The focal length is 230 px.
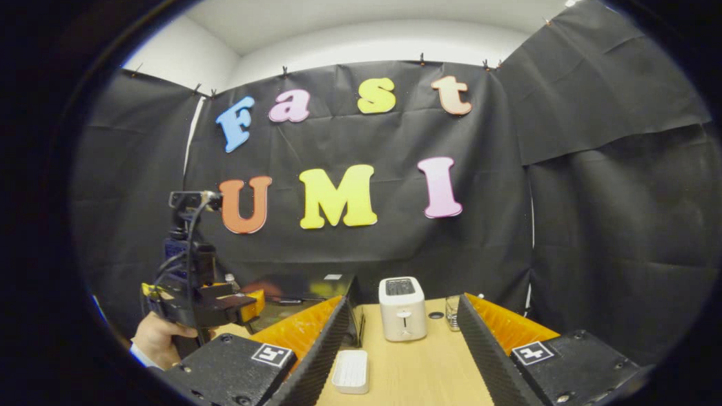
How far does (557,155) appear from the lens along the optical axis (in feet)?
1.991

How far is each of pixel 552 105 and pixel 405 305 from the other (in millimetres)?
1002

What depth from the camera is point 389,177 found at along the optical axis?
3.238ft

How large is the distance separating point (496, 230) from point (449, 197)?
0.938 feet

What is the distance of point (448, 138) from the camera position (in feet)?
3.125

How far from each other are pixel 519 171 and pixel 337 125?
92.2cm

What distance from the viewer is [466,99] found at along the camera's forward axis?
950mm

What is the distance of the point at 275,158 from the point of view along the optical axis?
1.041m

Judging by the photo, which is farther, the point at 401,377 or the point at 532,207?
the point at 532,207

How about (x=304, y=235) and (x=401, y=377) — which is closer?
(x=401, y=377)

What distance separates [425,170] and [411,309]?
673 mm

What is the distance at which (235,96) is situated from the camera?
1086mm

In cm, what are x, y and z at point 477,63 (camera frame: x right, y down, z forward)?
(66.6, -99.6, 97.7)

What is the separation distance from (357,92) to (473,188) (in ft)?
2.650

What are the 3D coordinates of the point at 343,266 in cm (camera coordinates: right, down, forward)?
(-8.5, 32.3, 96.5)

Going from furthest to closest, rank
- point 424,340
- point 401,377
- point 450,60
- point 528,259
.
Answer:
point 450,60 → point 528,259 → point 424,340 → point 401,377

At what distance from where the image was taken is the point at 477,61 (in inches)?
38.56

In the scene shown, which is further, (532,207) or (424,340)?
(532,207)

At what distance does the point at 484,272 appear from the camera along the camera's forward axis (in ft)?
2.820

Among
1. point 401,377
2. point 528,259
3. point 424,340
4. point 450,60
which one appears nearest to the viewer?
point 401,377

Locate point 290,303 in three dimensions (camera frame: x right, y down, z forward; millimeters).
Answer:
(-187, 283, 495)

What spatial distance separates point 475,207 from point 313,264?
800mm

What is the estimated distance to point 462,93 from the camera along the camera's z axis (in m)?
0.959
